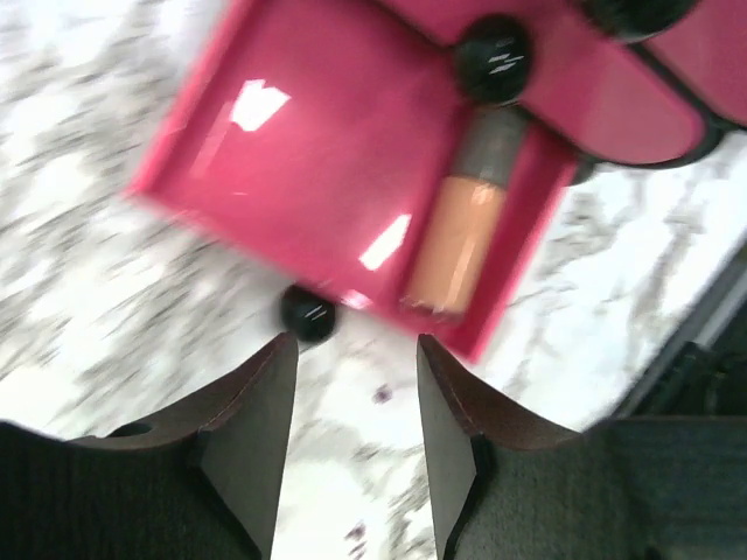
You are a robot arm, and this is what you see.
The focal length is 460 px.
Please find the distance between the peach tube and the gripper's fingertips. approx. 95mm
